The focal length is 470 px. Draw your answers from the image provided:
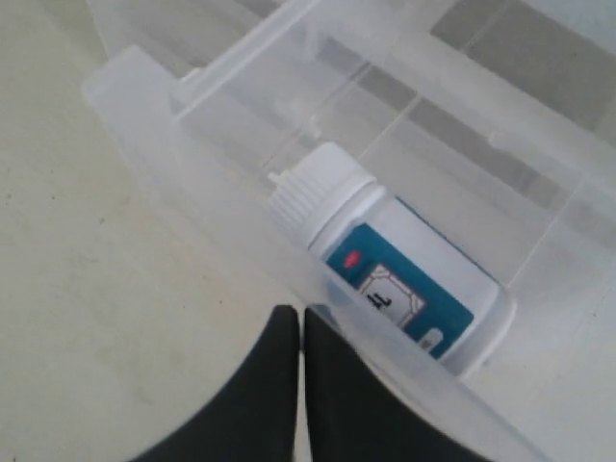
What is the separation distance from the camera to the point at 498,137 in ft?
0.659

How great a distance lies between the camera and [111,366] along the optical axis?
0.291 metres

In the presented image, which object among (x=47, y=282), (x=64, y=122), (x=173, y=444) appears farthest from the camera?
(x=64, y=122)

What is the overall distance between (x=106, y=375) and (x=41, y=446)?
0.156 ft

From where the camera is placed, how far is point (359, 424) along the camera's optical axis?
68 millimetres

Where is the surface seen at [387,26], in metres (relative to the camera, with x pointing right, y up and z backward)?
(0.034, 0.079, -0.203)

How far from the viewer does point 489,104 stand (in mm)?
199

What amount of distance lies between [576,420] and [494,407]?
5.4 centimetres

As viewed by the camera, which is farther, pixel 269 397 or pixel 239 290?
pixel 239 290

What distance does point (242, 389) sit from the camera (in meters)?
0.078

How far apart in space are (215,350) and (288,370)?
23.0cm

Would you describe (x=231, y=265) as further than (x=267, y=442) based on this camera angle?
Yes

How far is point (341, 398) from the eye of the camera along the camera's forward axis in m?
0.076

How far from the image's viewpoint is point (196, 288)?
317 mm

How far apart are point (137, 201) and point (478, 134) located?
238 mm

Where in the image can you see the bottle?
[395,265]

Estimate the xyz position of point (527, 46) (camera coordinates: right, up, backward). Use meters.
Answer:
(0.203, 0.151, -0.438)

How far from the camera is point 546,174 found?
0.651 ft
